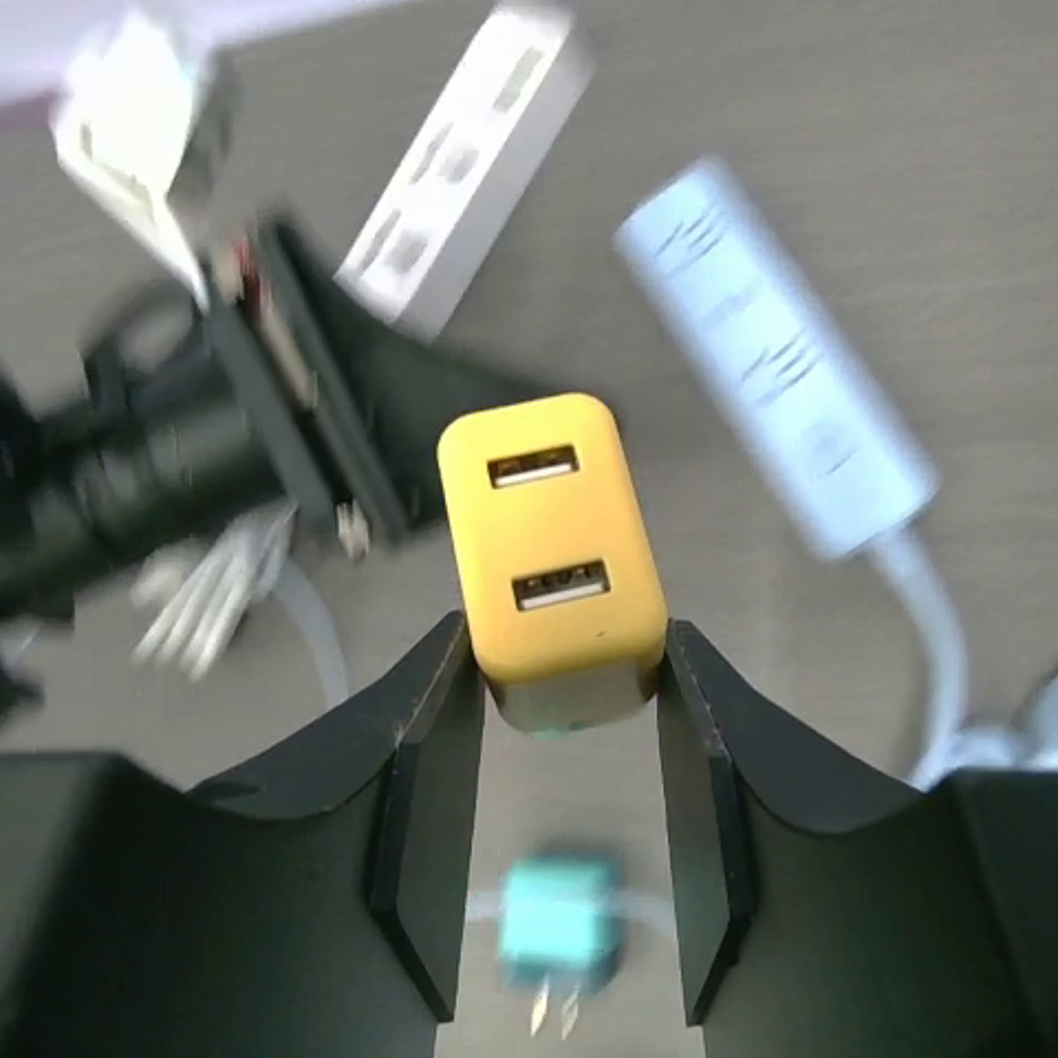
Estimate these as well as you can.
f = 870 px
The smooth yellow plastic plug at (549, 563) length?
48 millimeters.
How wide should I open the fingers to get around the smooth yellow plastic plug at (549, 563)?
25 millimeters.
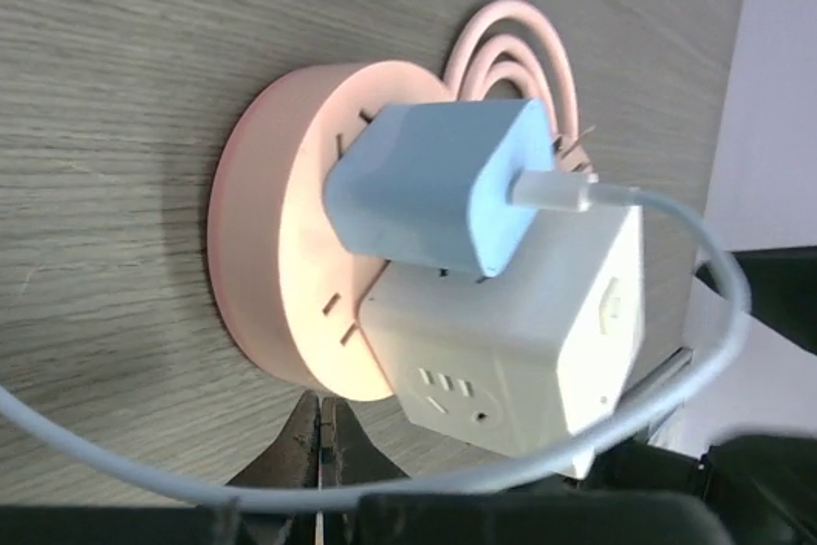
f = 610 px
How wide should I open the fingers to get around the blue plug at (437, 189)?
45 millimeters.
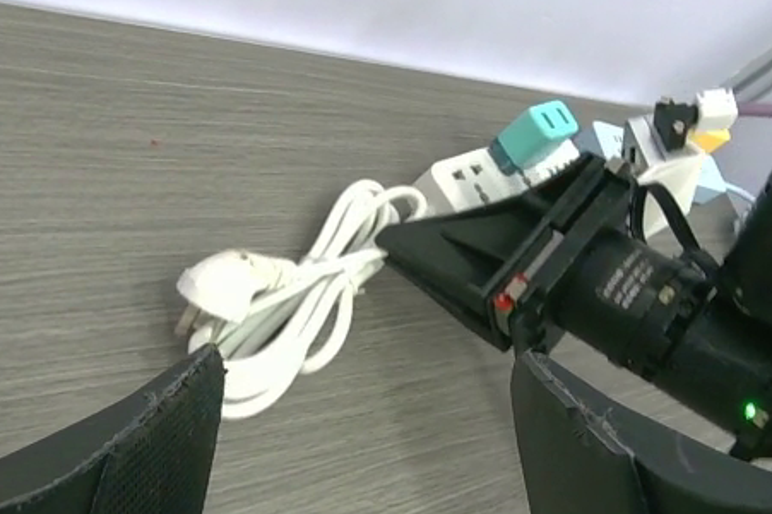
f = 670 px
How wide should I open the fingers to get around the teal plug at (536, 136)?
33 millimeters.
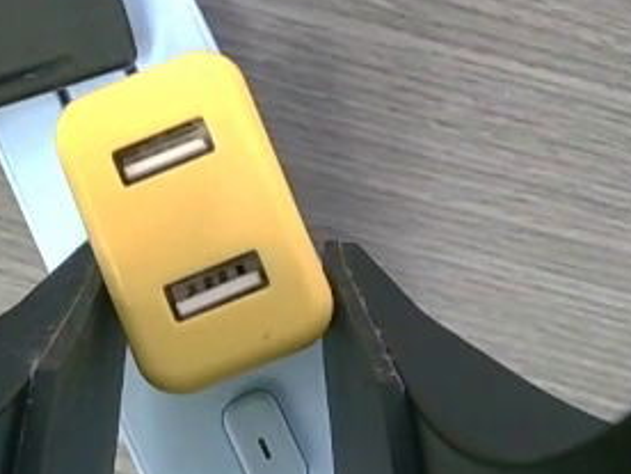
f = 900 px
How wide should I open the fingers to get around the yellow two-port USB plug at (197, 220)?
28 millimeters.
